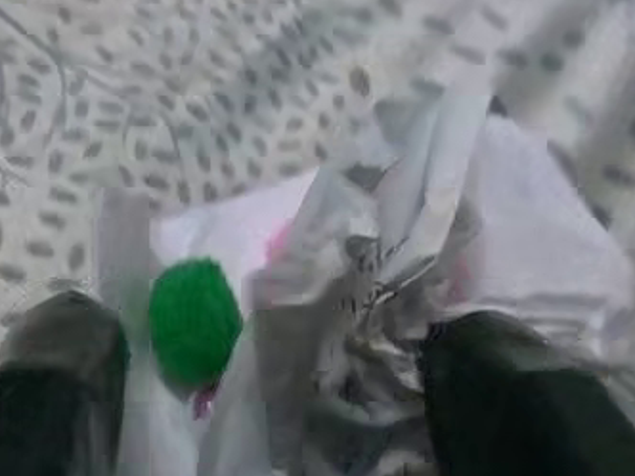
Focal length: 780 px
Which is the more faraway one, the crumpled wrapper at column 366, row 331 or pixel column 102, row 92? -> Pixel column 102, row 92
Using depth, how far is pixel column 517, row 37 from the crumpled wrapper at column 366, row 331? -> Approximately 11.8 centimeters
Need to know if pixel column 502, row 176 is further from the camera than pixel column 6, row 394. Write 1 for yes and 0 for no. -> 1
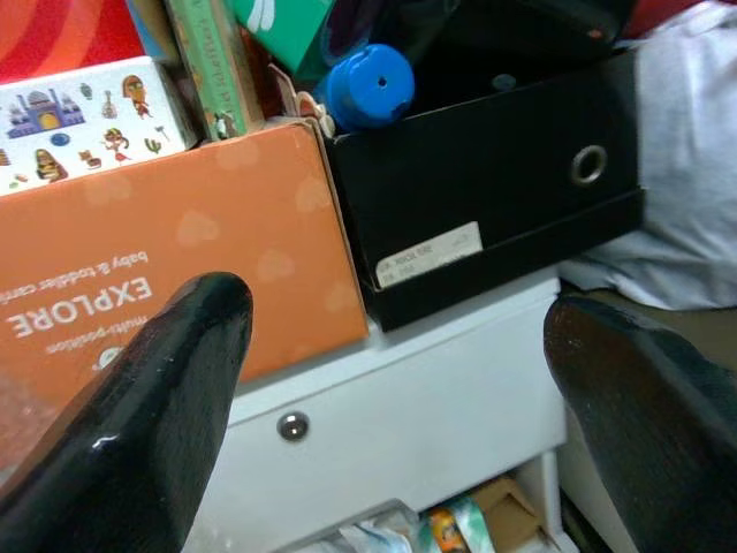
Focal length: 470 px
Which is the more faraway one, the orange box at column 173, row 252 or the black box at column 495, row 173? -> The black box
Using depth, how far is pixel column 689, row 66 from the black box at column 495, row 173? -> Approximately 18.5 centimeters
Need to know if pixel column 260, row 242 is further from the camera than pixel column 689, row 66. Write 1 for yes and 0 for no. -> 0
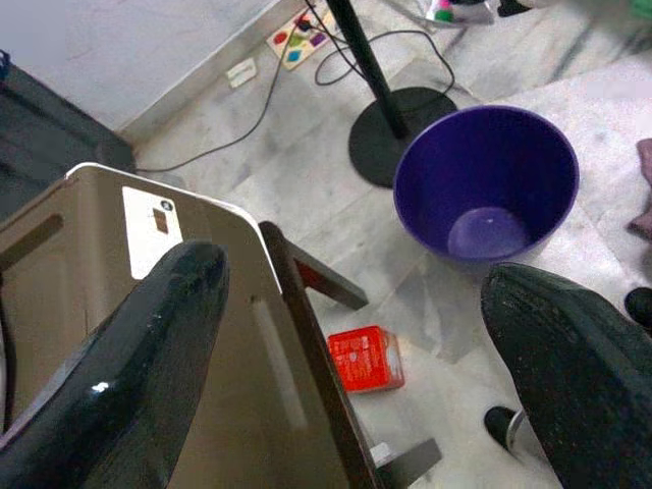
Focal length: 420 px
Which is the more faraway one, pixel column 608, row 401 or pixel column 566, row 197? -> Pixel column 566, row 197
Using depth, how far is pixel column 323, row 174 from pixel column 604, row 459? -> Approximately 106.2 centimeters
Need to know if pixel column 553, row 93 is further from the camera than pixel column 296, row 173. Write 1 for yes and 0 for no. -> 0
